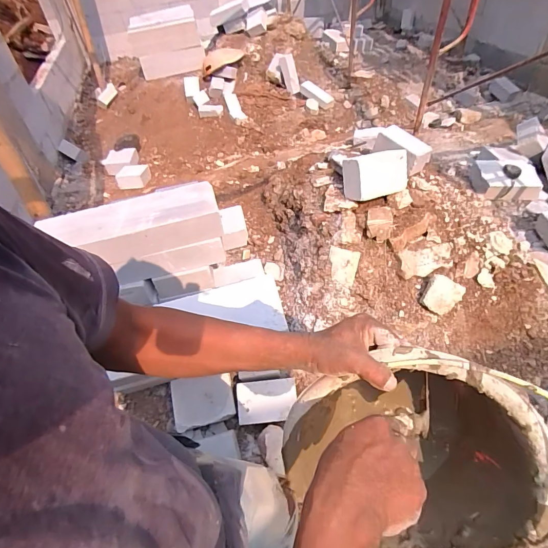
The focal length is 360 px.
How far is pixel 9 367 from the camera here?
19.9 centimetres

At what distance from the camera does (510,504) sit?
43.2 centimetres

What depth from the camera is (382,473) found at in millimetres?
308

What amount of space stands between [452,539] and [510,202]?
2104 mm

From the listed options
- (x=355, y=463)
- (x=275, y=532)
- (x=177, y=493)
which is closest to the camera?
(x=355, y=463)

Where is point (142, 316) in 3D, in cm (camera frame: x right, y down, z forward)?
(-15.4, 5.0, 42.3)

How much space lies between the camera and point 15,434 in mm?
187

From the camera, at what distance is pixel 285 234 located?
68.27 inches

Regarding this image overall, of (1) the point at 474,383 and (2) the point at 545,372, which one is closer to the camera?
(1) the point at 474,383

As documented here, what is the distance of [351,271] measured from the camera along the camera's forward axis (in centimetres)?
134.6

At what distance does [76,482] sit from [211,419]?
1.092 meters

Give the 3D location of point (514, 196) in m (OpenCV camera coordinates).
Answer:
(1.380, -0.447, 2.126)

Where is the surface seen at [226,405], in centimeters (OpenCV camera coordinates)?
(-16.5, 45.4, 125.3)

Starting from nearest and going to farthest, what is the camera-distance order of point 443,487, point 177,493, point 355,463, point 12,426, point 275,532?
point 12,426, point 355,463, point 177,493, point 443,487, point 275,532

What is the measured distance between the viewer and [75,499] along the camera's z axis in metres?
0.222

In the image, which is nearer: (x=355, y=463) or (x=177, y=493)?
(x=355, y=463)

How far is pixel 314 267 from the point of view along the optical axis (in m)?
1.424

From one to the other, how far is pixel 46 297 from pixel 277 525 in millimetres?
669

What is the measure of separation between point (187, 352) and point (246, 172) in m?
2.444

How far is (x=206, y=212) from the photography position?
119.3 cm

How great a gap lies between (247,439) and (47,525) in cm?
119.2

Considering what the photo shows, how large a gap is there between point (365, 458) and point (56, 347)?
0.260 metres

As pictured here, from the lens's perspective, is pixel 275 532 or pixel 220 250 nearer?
pixel 275 532
